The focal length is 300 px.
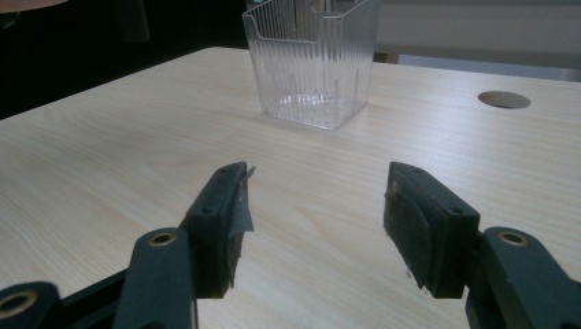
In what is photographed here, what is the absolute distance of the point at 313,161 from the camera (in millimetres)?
261

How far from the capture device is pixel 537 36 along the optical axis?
3.967ft

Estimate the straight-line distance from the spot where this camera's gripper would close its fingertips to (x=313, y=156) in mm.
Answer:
154

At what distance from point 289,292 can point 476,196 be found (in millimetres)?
147

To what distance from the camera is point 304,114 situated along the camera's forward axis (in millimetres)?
309

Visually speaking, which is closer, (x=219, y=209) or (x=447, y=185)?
(x=219, y=209)

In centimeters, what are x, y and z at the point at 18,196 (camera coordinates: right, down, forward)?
(-23.1, 2.8, 25.2)

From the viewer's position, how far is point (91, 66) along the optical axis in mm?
679

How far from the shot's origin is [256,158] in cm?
27.1

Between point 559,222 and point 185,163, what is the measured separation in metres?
0.281

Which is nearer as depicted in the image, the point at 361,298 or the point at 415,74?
the point at 361,298

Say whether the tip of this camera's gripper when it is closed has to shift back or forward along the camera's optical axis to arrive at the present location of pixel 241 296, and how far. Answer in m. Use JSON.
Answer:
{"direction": "forward", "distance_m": 0.050}

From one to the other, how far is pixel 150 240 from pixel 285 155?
8.19 inches

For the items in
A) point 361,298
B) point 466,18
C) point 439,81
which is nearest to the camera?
point 361,298

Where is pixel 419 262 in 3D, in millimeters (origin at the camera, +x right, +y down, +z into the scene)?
(35, 26, 79)

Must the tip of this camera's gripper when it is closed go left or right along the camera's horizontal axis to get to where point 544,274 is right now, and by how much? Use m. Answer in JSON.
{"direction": "right", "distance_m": 0.039}

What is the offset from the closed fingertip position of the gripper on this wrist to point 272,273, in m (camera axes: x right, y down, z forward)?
(-0.019, 0.057, 0.060)

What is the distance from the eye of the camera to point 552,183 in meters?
0.213

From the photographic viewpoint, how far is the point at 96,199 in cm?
24.0

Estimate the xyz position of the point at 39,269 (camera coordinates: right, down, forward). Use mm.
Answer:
(-159, 67, 188)

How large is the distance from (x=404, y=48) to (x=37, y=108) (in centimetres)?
154.6

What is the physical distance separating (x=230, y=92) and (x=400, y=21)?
1.365 meters

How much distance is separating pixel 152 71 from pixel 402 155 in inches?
17.48

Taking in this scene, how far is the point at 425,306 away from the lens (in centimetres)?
14.9

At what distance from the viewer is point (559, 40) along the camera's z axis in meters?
1.183

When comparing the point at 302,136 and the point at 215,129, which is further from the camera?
the point at 215,129

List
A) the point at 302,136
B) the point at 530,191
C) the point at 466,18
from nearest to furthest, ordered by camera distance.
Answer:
the point at 530,191 → the point at 302,136 → the point at 466,18
